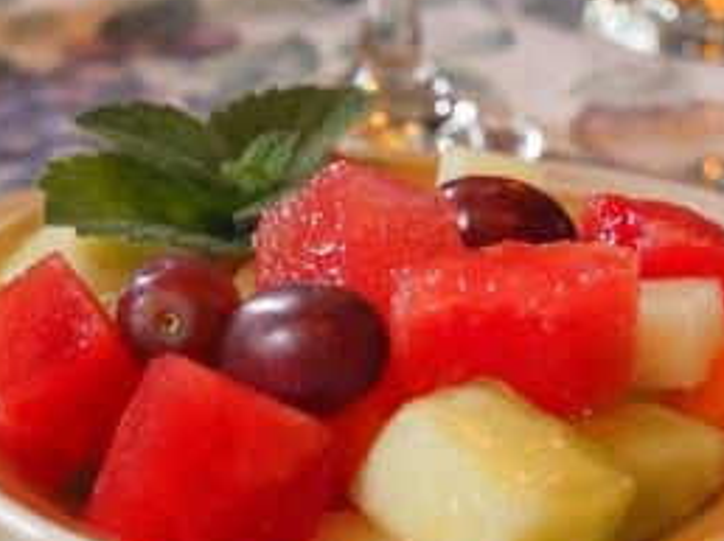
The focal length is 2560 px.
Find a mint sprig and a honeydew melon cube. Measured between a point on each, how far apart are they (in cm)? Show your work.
Mint sprig: pixel (195, 166), depth: about 41.6 cm
Honeydew melon cube: pixel (492, 489), depth: about 33.6 cm
Difference across the image: about 6.0 cm
Depth difference = 41.6 - 33.6 = 8.0 cm
Total distance = sqrt(difference across the image^2 + depth difference^2) = sqrt(6.0^2 + 8.0^2) = 10.0 cm
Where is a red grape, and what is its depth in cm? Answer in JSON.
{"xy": [307, 346], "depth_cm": 35.4}
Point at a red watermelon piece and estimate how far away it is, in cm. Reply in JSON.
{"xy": [214, 475], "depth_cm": 34.3}
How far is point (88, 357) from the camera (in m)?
0.367
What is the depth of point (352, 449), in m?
0.361
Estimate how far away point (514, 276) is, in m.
0.365
